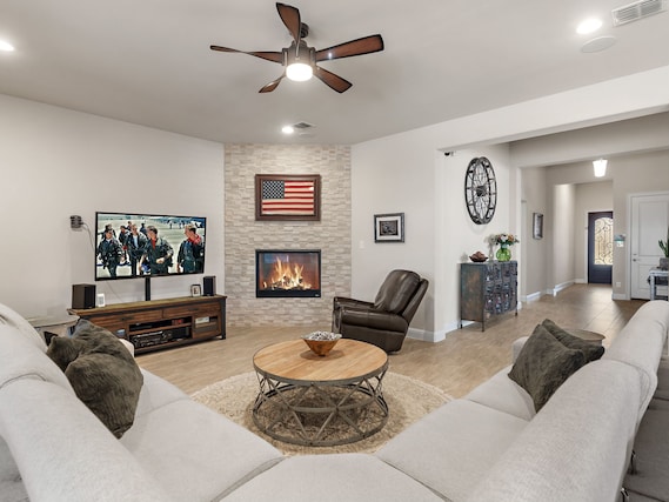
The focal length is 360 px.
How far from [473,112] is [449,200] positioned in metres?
1.28

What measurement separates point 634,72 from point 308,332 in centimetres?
441

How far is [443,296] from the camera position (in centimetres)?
483

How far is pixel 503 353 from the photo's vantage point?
4.02 metres

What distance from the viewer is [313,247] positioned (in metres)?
5.44

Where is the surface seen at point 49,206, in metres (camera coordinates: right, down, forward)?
(-3.02, -0.47, 3.80)

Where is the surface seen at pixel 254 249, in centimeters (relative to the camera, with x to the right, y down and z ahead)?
(-119, -2, 537)

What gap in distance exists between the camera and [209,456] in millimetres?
1315

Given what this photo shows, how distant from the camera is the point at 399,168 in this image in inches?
195

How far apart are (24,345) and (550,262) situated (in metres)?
9.52

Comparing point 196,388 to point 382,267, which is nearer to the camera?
point 196,388

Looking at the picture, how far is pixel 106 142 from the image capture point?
4179 millimetres

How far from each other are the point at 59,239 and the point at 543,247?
9.05 meters

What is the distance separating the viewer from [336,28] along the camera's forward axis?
2477mm

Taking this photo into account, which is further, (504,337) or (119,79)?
(504,337)

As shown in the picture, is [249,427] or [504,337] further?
[504,337]

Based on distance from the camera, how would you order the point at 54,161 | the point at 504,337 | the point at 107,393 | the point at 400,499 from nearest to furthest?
1. the point at 400,499
2. the point at 107,393
3. the point at 54,161
4. the point at 504,337

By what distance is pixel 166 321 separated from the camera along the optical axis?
4271 mm

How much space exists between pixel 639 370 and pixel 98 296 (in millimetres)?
4467

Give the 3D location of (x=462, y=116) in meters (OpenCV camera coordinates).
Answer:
(1.49, -1.57, 4.26)

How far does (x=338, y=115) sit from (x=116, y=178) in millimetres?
2718

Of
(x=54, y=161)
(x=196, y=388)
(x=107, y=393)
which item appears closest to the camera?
(x=107, y=393)

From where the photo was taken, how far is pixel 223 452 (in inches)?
52.9
